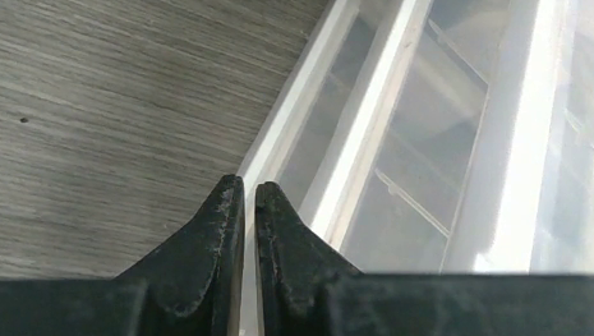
closer one? the surface at (238, 207) / the surface at (84, 91) The surface at (238, 207)
In this picture, how far from the camera is the surface at (538, 74), in cm? About 13.9 centimeters
Please report the distance between the lens and the surface at (5, 106). Report lengths in cm. About 19.0 centimeters
